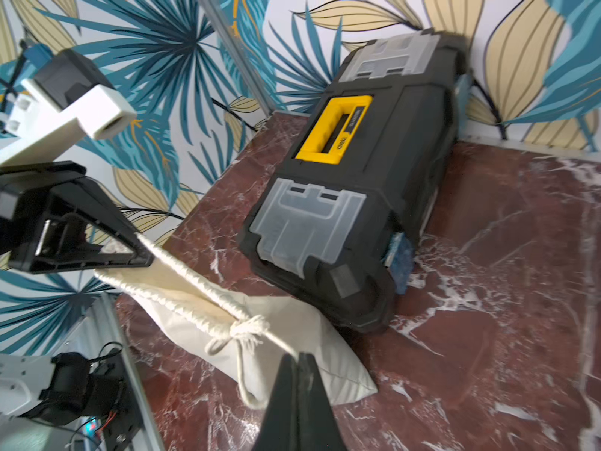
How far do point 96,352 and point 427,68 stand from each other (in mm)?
855

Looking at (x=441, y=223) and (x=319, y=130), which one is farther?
(x=441, y=223)

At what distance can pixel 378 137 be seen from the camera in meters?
0.31

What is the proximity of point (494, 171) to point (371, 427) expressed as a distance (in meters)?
0.41

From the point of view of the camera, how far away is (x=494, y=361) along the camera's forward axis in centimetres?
30.8

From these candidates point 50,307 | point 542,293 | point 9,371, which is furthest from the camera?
point 50,307

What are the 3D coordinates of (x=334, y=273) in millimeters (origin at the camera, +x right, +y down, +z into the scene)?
(33, 44, 252)

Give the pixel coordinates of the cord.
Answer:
(250, 327)

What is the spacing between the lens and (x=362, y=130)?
0.33 metres

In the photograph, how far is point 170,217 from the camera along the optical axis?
776 millimetres

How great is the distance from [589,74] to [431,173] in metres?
0.23

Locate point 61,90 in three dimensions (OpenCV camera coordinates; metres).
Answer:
(-0.159, -0.083, 0.164)

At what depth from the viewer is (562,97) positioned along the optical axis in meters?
0.37

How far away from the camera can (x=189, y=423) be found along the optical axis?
425mm

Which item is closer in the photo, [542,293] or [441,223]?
[542,293]

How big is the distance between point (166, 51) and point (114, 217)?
2.026 ft

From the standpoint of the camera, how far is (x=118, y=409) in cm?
48.4

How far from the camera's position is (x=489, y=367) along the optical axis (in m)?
0.31
